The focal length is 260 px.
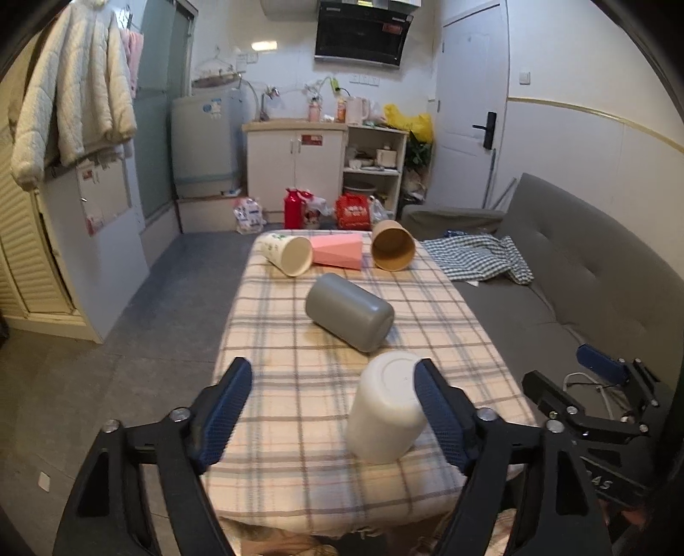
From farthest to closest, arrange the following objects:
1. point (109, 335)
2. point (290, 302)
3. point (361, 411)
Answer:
point (109, 335) > point (290, 302) > point (361, 411)

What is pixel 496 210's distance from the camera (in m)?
1.206

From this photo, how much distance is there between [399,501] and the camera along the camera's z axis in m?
0.180

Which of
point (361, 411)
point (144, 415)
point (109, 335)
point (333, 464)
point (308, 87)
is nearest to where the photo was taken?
point (361, 411)

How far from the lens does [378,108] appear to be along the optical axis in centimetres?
170.6

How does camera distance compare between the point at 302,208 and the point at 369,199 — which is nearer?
the point at 302,208

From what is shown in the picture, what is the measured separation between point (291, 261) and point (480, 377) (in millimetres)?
352

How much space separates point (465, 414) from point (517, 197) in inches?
52.43

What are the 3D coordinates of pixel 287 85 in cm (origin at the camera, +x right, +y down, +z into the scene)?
(-36.9, -171.5, 165.6)

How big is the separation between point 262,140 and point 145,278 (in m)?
1.219

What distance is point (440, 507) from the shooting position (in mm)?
172

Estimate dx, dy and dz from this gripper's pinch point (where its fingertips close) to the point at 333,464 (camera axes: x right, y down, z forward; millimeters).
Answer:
(1, 128, 82)

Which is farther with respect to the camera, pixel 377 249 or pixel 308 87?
pixel 308 87

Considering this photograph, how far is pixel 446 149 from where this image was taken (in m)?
1.720

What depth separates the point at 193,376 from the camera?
2.734ft

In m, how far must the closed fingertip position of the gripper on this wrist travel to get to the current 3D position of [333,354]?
0.201

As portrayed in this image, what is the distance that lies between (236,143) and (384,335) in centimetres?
187.9

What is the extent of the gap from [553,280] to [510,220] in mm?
391

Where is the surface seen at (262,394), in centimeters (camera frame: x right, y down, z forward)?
(-7.8, 11.2, 27.1)

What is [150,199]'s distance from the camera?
1.342 m

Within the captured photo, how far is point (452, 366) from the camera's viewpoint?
0.318 m

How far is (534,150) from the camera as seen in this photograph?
2.889 feet

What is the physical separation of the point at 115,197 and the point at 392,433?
4.890ft

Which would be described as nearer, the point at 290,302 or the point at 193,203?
the point at 290,302

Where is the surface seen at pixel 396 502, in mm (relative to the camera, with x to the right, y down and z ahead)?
(59, 192, 179)

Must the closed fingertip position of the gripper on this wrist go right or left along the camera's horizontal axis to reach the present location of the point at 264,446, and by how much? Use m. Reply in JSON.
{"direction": "left", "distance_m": 0.066}

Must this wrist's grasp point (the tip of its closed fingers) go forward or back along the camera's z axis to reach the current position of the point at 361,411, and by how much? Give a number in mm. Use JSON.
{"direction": "forward", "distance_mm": 52}
